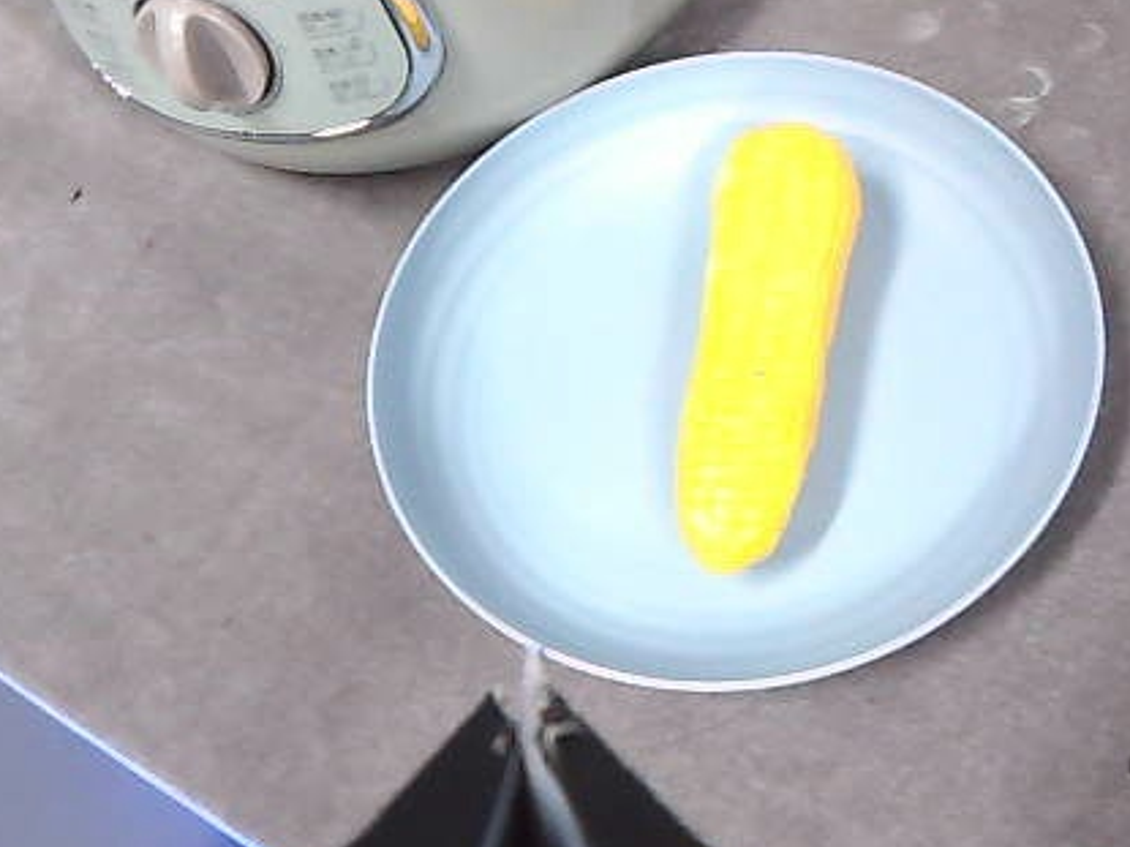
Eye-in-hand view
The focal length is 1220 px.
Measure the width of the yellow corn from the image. 3.4 centimeters
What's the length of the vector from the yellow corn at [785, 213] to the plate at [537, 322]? 8.3 centimeters
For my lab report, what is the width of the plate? 19.9 centimeters
